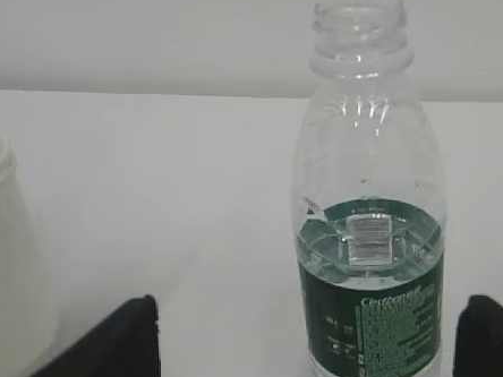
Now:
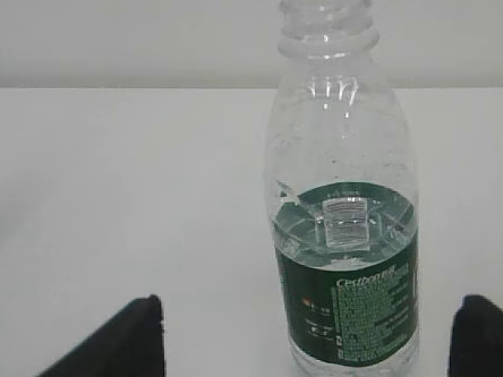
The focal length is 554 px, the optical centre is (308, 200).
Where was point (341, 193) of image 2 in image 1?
[367, 209]
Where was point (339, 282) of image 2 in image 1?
[363, 301]
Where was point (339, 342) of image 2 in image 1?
[361, 361]
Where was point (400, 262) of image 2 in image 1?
[426, 282]
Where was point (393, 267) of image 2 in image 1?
[419, 288]
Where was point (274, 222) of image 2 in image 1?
[298, 237]
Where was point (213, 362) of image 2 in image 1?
[232, 374]
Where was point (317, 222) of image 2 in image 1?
[341, 238]
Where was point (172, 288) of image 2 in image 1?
[193, 297]
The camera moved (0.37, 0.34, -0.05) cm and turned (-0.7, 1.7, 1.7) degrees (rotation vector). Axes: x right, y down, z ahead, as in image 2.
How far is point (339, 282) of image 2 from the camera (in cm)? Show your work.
In image 1: (363, 301)
Lens distortion: small
Corrected for the turn = (363, 301) rotated by (0.7, -1.7, -1.7) degrees = (349, 292)
Shift in x = 349 - 339 = 10 px
Pixels from centre = 349 - 308 = 41 px
Depth = (focal length × move right - pixels from centre × move ahead) / shift = (554 × 0.37 - 41 × (-0.05)) / 10 = (204.98 - (-2.05)) / 10 = 207.03 / 10 = 20.7 cm
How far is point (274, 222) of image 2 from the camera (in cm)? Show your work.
In image 1: (298, 237)
Lens distortion: small
Corrected for the turn = (298, 237) rotated by (0.7, -1.7, -1.7) degrees = (283, 231)
Shift in x = 283 - 274 = 9 px, too small to triangulate
Depth by eye ≈ 21.4 cm
